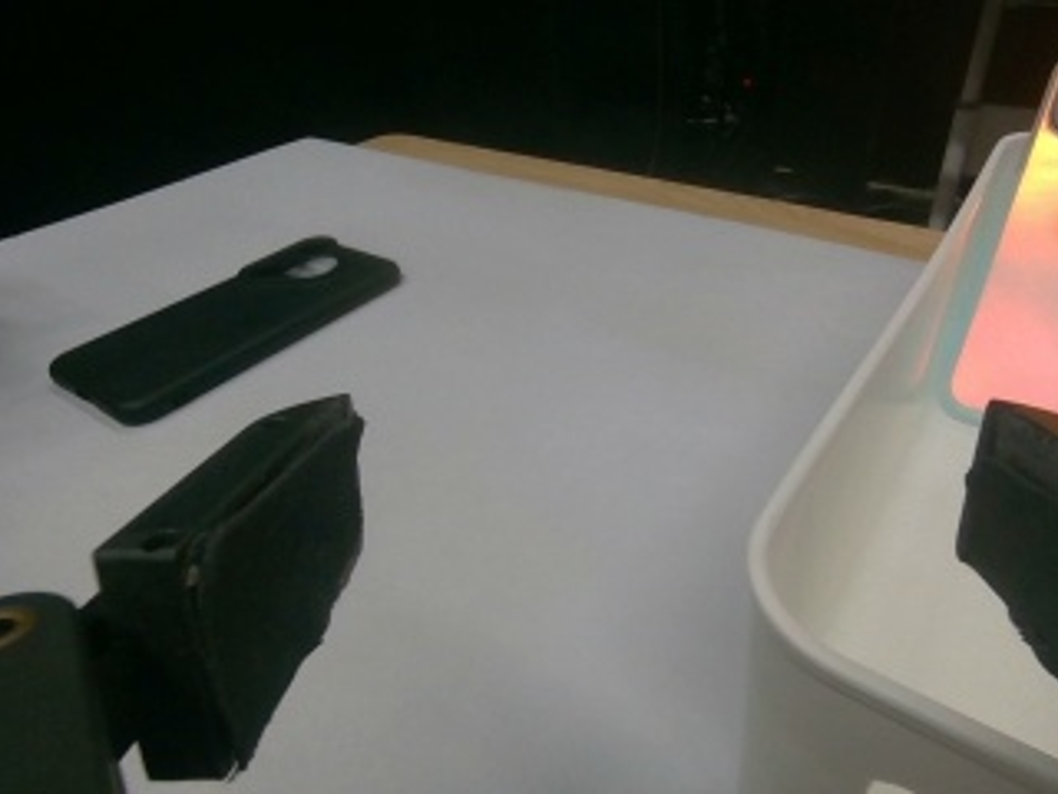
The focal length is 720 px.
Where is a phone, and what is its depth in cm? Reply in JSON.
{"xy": [173, 355], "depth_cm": 33.7}
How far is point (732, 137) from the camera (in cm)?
196.6
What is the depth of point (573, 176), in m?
0.594
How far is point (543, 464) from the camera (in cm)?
27.7
